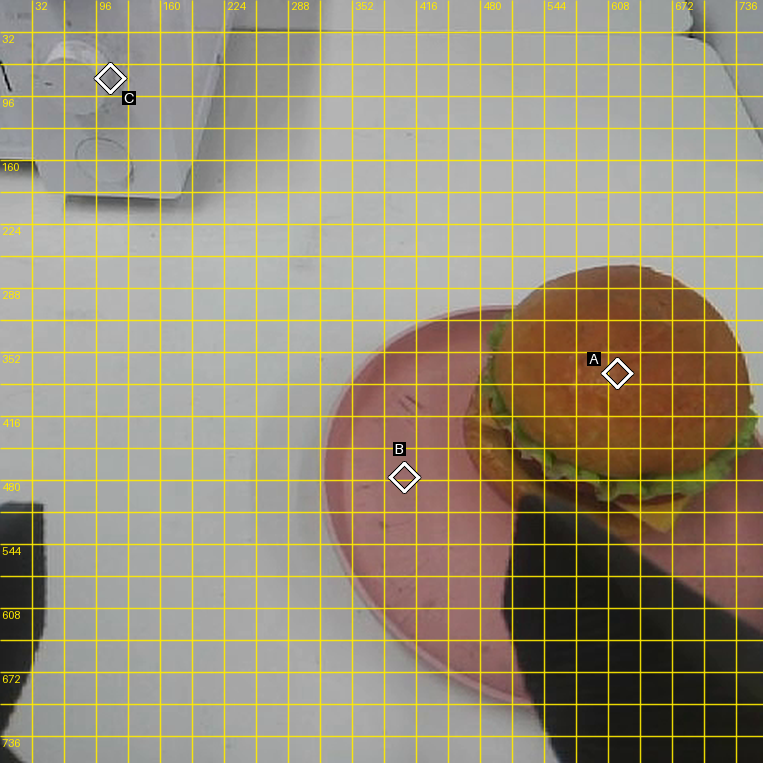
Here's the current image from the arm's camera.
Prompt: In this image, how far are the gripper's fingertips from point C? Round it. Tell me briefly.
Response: Around 39 centimeters to point C.

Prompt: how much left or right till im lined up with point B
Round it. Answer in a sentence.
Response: That's 7 centimeters right.

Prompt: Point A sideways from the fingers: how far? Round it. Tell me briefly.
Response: Roughly 14 centimeters right for point A.

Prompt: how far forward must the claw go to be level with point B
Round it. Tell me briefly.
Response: About 25 centimeters.

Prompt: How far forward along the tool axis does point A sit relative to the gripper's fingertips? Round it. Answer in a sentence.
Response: Point A is 19 centimeters ahead.

